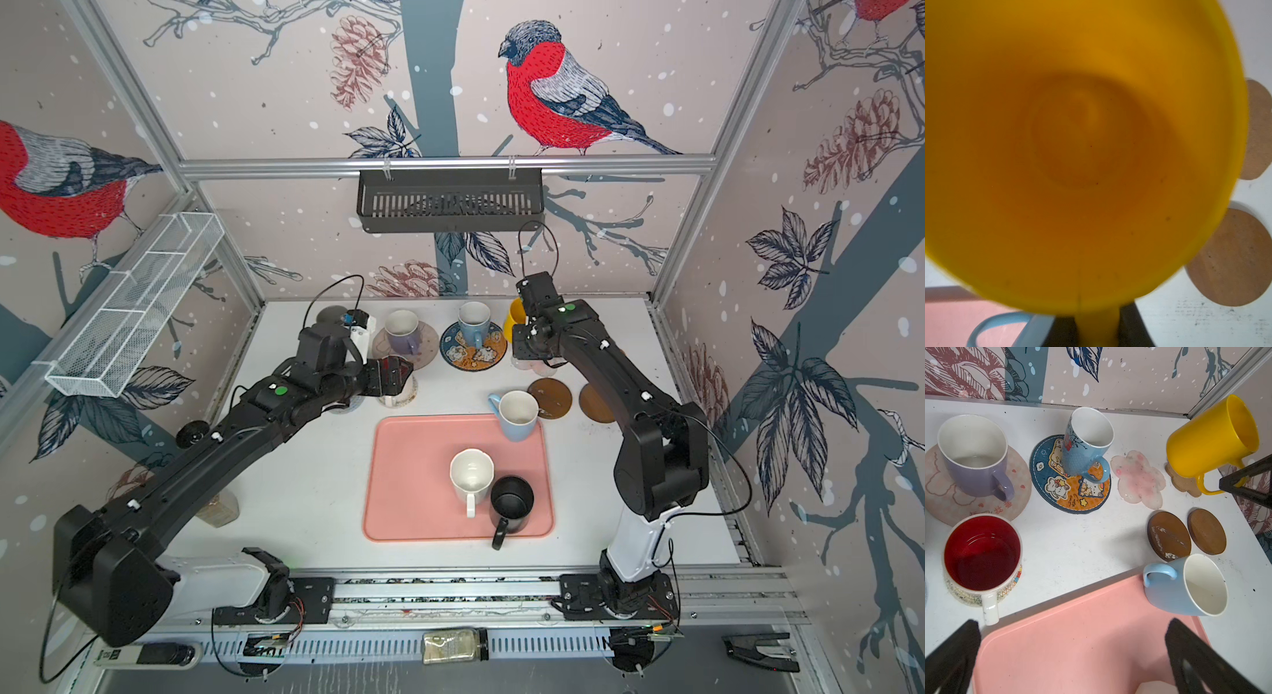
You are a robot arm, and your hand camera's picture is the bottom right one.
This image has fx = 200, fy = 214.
Question: Must the jaws be moved left so they line up with the yellow cup at x=1209, y=437? Reply YES or NO.
Answer: NO.

Question: distance from fingertips to the pink tray at x=1081, y=665?
Answer: 24.3cm.

Question: Tool tip moves 44cm along its heading. Still short of the yellow cup at x=1209, y=437 afterwards? Reply YES or NO.
Answer: NO.

